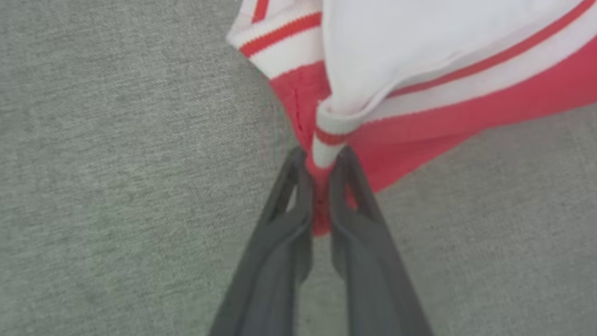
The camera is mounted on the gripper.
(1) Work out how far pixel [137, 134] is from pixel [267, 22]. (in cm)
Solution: 6.0 cm
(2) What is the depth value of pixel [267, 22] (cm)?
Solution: 14.3 cm
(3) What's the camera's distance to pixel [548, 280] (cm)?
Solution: 15.1 cm
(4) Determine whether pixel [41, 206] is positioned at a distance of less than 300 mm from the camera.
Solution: Yes
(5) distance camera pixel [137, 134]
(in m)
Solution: 0.148 m
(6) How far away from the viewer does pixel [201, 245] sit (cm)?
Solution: 14.6 cm
